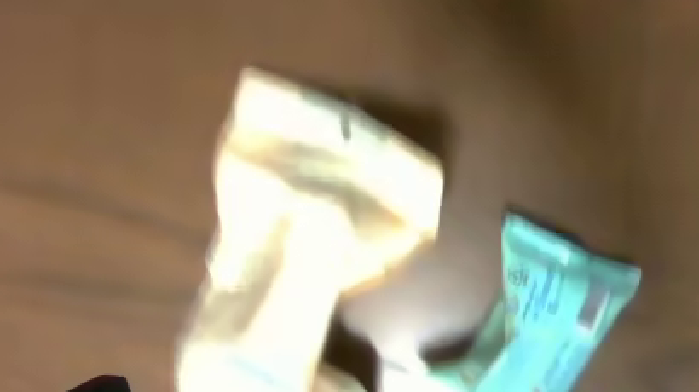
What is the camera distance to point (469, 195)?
1.118 feet

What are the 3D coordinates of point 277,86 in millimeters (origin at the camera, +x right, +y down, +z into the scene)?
(-44, -68, 353)

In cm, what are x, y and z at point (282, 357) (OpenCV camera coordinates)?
(-3.7, 9.1, 31.3)

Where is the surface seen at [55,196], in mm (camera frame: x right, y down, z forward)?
(-203, 1, 402)

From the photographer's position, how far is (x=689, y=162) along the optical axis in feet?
1.027

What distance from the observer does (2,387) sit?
0.416m

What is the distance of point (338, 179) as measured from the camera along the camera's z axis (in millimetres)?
328

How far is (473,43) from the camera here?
339 millimetres

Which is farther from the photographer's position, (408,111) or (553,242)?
(408,111)

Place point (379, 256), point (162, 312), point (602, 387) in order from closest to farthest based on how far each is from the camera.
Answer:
point (379, 256)
point (602, 387)
point (162, 312)

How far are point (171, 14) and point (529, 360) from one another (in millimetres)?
313

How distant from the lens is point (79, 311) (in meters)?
0.401

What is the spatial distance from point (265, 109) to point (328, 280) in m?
0.121

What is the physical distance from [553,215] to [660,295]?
0.081m

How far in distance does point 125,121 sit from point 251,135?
3.76 inches

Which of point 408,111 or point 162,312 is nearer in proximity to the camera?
point 408,111

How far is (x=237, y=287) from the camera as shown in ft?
1.174

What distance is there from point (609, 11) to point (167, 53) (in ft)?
0.924

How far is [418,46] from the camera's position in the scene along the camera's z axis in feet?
1.135

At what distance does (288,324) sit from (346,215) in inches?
2.73

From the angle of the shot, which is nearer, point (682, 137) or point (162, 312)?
point (682, 137)

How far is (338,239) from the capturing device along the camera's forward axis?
303 millimetres

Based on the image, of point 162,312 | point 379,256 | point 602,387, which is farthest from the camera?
point 162,312
